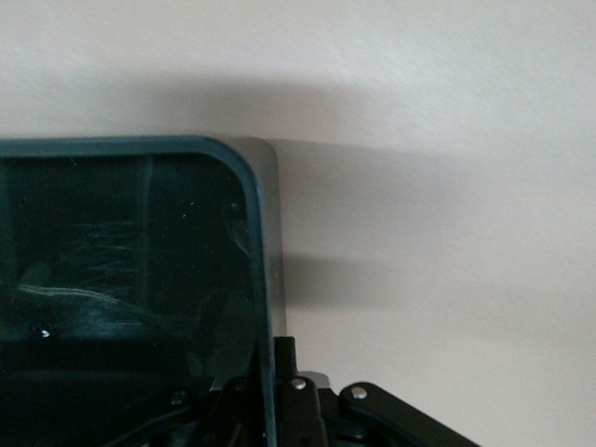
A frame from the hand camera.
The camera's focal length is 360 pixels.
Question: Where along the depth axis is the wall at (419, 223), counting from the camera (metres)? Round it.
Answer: 0.19

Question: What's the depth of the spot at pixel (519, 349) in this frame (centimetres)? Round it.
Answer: 21

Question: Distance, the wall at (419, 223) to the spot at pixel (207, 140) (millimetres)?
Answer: 124

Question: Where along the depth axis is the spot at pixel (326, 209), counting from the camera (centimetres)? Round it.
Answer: 19

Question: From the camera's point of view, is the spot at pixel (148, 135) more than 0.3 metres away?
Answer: no

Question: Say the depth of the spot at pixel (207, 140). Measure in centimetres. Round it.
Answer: 10

